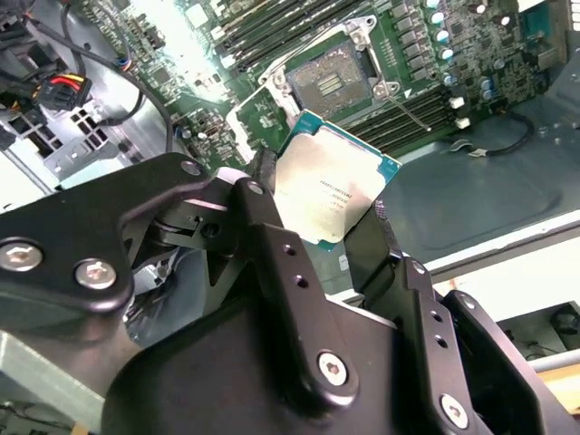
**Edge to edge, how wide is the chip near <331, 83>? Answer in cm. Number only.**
5.9

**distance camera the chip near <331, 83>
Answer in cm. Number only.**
29.9

